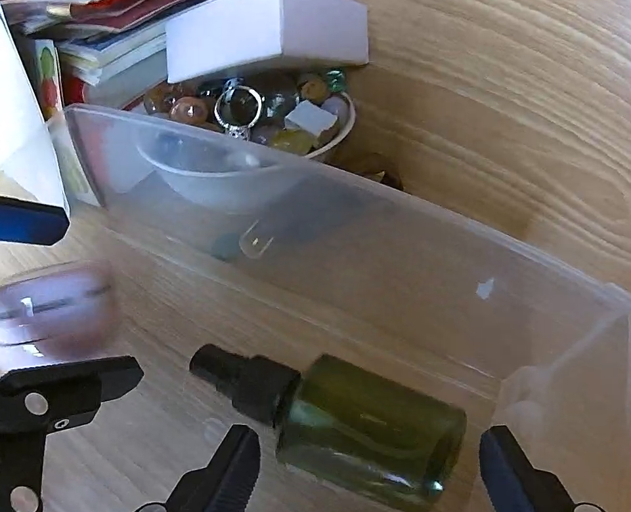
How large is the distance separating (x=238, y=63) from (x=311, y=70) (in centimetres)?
4.6

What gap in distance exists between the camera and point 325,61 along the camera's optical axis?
0.174m

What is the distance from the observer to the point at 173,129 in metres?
0.150

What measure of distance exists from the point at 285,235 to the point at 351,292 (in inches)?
1.43

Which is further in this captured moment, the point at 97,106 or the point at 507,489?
the point at 97,106

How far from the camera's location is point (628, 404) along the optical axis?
0.081m

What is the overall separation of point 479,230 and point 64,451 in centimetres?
18.5

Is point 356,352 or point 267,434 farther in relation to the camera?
point 356,352

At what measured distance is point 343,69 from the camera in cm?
20.5

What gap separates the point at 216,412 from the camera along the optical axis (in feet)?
0.499

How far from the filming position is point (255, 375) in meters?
0.133

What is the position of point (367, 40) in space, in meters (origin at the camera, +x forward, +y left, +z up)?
(0.190, -0.023, 0.114)

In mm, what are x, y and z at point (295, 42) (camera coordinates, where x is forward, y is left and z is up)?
(147, 10, 86)

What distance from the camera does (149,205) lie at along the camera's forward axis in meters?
0.207

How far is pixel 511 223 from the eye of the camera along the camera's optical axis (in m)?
0.214

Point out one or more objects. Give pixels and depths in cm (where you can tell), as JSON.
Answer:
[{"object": "dark green spray bottle", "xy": [354, 423], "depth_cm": 10.8}, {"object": "white box", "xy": [269, 29], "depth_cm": 14.0}, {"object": "blurred pink round jar", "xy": [49, 318]}, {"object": "clear plastic bin", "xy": [571, 298]}]

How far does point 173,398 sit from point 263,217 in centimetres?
8.4

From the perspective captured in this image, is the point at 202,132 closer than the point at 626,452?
No
